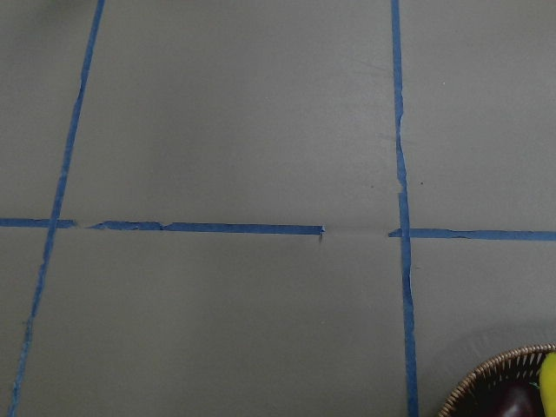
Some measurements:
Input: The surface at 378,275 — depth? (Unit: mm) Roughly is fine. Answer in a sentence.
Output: Seen from the camera, the surface at 378,275 lies at a depth of 422 millimeters.
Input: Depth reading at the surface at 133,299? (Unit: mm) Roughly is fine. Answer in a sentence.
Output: The estimated depth of the surface at 133,299 from the camera is 429 millimeters.
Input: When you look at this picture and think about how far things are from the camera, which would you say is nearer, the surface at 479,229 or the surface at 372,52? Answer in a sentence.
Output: When the surface at 479,229 and the surface at 372,52 are compared by distance to the camera, the closer is the surface at 479,229.
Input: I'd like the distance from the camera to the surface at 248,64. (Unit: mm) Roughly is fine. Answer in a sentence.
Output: The surface at 248,64 sits 510 millimeters from the camera.
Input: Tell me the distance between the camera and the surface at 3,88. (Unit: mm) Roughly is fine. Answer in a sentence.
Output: The camera sees the surface at 3,88 at a depth of 523 millimeters.
